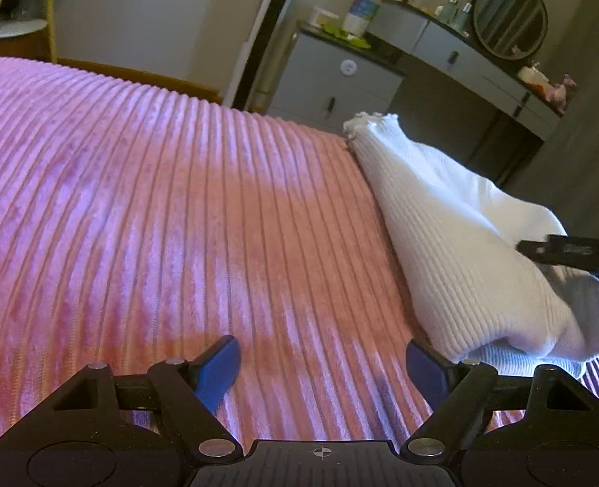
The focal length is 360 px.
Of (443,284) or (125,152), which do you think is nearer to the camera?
(443,284)

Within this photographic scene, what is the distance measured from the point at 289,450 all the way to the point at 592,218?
56.69 inches

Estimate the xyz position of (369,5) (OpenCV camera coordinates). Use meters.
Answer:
(0.266, -0.974, 1.202)

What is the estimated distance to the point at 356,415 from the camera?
150mm

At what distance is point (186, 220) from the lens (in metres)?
0.207

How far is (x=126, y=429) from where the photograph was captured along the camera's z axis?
6.0 cm

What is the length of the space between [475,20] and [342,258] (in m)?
1.599

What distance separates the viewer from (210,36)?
1378 millimetres

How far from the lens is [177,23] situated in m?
1.317

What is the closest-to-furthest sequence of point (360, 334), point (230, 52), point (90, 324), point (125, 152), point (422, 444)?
1. point (422, 444)
2. point (90, 324)
3. point (360, 334)
4. point (125, 152)
5. point (230, 52)

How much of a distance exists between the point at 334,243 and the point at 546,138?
1.559 meters

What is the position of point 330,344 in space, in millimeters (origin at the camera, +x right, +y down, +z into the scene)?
(15, 51, 176)

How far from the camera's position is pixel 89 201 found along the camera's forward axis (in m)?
0.185

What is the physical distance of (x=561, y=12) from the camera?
1.138 meters

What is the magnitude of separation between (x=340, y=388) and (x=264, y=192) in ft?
0.498

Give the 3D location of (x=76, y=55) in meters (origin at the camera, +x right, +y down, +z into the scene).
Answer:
(-1.109, -0.931, 1.317)

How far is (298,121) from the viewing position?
122.8 centimetres

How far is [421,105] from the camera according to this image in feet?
5.231

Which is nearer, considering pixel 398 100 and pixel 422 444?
pixel 422 444

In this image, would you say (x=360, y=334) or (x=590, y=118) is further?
(x=590, y=118)

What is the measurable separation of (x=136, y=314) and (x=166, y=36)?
1640mm

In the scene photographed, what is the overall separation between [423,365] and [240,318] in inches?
3.54

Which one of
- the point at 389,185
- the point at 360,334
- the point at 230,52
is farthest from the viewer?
the point at 230,52
